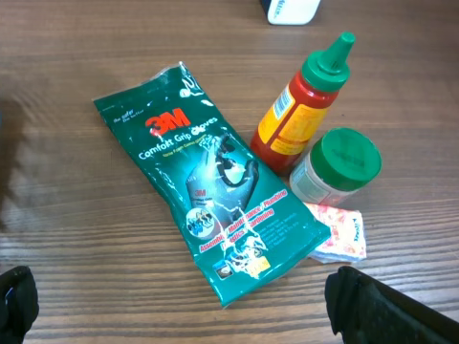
**Question:** An arrow in the image starts at the packet seen at [250, 228] and ends at the small jar seen at [339, 166]. Ignoring vertical movement, which way does it point, left or right?
Options: right | left
**Answer:** right

**Question:** A robot computes the horizontal offset from the packet seen at [250, 228] to the small jar seen at [339, 166] in image pixels, with x increasing rightward. Is that offset positive or negative?
Options: positive | negative
**Answer:** positive

**Question:** A graduated filter darkens the photo progressively toward its top edge. Which of the small jar seen at [339, 166] or the packet seen at [250, 228] gets darkened more?
Options: the small jar | the packet
**Answer:** the small jar

